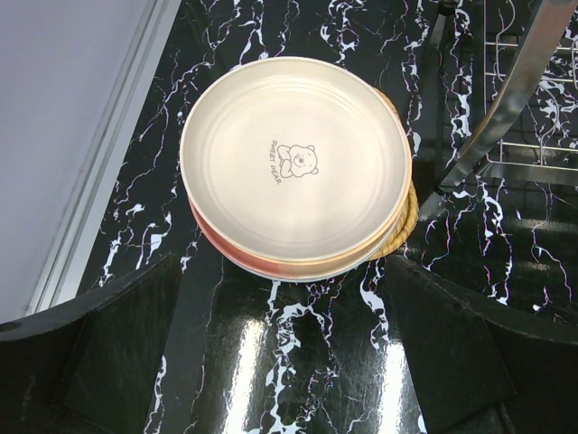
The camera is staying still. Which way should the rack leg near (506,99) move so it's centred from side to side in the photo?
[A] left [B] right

A

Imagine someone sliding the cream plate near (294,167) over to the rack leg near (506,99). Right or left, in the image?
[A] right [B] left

A

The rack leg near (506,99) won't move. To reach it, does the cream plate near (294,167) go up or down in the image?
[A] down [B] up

B

